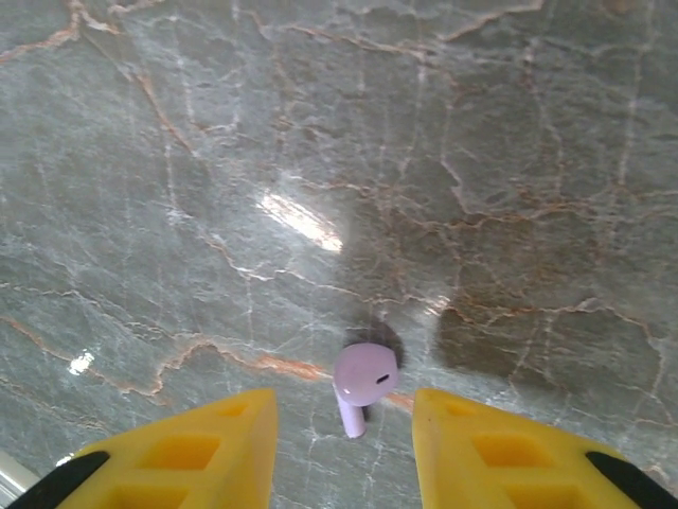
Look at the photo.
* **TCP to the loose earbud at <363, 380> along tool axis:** 0.3 inches
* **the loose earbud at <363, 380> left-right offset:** 0.2 inches to the right
